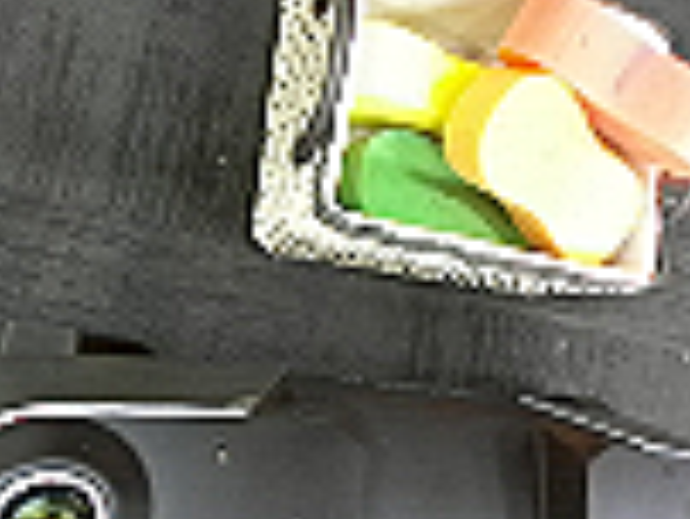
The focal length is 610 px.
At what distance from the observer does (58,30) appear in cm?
57.0

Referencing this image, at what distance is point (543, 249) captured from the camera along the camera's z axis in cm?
63.4

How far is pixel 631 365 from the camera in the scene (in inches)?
33.44

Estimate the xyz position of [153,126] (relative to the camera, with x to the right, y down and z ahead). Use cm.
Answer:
(-18.0, -12.6, 59.9)

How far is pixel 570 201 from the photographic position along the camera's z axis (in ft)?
1.928

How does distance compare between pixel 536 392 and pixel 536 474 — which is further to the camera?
pixel 536 392

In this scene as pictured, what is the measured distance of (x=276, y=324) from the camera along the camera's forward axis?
25.16 inches

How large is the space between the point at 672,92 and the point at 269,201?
376 mm

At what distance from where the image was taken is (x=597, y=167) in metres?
0.589

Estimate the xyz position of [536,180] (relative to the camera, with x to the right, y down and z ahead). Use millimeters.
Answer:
(178, -73, 565)

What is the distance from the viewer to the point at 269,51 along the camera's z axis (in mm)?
652

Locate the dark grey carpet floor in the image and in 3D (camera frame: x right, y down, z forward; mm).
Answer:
(17, 167), at (-283, -79, 549)

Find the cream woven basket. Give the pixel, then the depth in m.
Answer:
(304, 146), 0.503 m

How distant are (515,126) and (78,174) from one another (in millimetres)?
393

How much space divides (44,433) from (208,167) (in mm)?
362

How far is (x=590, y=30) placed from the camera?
52.8cm

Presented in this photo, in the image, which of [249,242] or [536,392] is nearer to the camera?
[249,242]

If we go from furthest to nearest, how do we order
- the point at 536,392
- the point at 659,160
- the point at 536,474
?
the point at 536,392, the point at 659,160, the point at 536,474

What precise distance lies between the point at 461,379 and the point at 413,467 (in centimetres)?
30.8
